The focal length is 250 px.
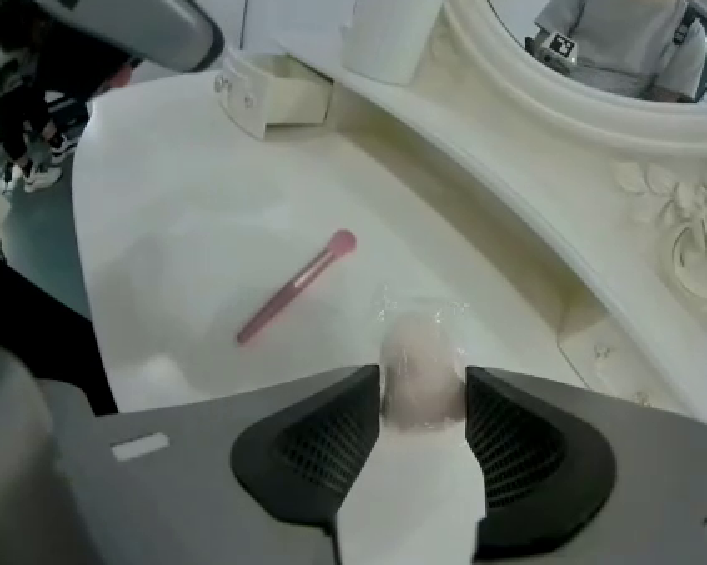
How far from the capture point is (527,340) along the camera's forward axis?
19.4 centimetres

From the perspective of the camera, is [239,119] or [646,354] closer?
[646,354]

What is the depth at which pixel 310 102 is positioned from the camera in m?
0.287

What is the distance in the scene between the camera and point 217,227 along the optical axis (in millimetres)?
205

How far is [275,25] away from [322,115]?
0.582 metres

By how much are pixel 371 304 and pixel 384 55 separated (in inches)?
10.21

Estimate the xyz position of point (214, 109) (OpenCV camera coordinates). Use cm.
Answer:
(-21.2, -23.0, 30.2)

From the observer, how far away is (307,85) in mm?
265

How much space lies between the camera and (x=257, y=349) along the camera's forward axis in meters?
0.164

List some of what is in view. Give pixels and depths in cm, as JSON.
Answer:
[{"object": "pale wrapped puff", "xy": [421, 365], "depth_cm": 10.3}]

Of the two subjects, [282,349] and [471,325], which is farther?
[471,325]

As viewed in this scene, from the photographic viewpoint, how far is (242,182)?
9.38 inches

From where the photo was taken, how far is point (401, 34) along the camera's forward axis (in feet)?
0.607

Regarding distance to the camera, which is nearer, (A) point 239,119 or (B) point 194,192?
(B) point 194,192

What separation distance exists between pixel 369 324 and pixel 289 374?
0.064m

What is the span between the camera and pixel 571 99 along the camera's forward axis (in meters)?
0.142

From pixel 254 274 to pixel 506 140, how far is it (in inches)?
11.45

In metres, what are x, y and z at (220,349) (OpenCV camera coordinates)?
(-0.083, 0.042, 0.158)
